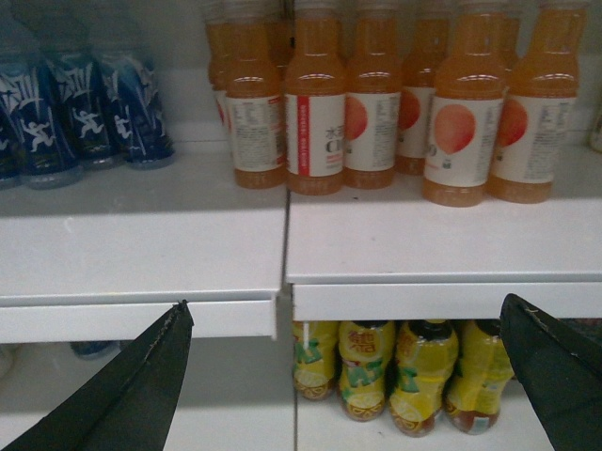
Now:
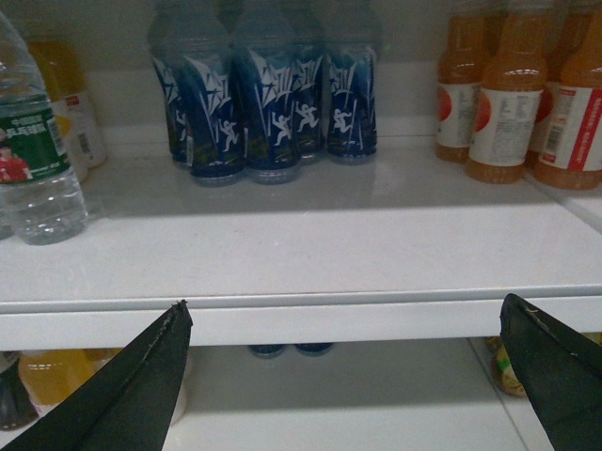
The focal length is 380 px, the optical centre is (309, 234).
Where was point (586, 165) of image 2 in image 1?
[312, 171]
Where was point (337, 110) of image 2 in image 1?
[116, 116]
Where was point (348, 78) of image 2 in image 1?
[113, 85]
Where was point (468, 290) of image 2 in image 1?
[86, 294]
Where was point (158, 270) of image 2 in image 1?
out of view
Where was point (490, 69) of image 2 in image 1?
[223, 77]
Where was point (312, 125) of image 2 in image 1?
[96, 131]
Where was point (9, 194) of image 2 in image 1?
out of view
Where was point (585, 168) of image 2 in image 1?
[312, 174]
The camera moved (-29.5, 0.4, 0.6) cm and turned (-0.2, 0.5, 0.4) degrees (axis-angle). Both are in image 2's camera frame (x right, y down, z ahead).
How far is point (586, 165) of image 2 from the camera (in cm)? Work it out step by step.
Match in image 1: (312, 171)
Lens distortion: small
Without the rotation = (312, 171) rotated by (0.2, -0.5, -0.4) degrees = (308, 170)
Parallax in x = 308 - 586 = -278 px
Pixels from centre = 308 - 309 = -1 px
Depth = (focal length * move right - pixels from centre * move ahead) / parallax = (380 * (-29.5) - (-1) * 0.6) / (-278) = (-11210 - (-0.6)) / (-278) = -11209.4 / (-278) = 40.3 cm
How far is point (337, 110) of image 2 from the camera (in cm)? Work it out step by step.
Match in image 1: (116, 116)
Lens distortion: small
Without the rotation = (116, 116) rotated by (0.2, -0.5, -0.4) degrees = (111, 115)
Parallax in x = 111 - 337 = -226 px
Pixels from centre = 111 - 309 = -198 px
Depth = (focal length * move right - pixels from centre * move ahead) / parallax = (380 * (-29.5) - (-198) * 0.6) / (-226) = (-11210 - (-118.8)) / (-226) = -11091.2 / (-226) = 49.1 cm
